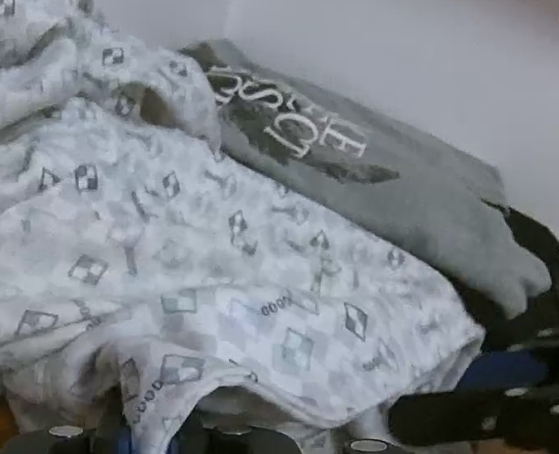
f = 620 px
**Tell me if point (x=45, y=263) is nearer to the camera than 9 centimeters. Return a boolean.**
false

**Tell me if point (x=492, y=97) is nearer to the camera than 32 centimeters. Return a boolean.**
false

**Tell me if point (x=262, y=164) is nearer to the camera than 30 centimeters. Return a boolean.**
false

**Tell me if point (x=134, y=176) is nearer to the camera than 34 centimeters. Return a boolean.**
true

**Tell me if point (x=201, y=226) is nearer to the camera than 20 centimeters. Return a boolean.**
false

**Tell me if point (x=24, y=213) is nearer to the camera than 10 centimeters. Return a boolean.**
false

